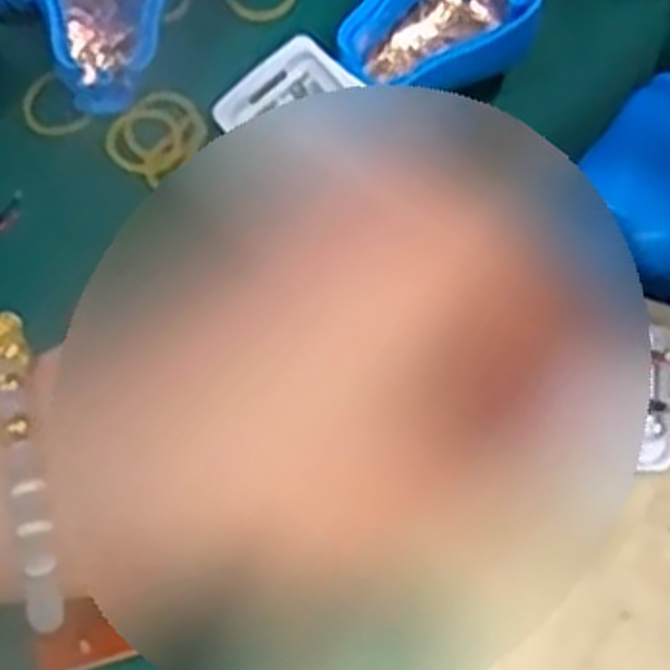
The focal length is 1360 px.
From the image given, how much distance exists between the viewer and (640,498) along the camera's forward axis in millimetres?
325

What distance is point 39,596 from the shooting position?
0.234 meters

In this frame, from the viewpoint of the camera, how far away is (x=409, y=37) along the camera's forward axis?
1.362ft

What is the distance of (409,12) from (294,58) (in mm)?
42

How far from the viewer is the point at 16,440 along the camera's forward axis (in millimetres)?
229

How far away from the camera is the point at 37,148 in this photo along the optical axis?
1.366 ft

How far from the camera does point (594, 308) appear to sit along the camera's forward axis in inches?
10.85

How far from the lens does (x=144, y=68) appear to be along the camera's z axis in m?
0.413

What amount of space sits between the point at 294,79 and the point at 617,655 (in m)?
0.190

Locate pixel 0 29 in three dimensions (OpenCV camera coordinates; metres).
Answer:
(-0.104, -0.095, 0.428)

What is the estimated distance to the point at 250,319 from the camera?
0.261 meters

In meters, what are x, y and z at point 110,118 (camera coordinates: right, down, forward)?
(-0.068, -0.066, 0.414)

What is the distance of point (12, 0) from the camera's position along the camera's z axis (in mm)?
422

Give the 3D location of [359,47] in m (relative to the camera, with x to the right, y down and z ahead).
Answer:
(0.008, -0.087, 0.405)
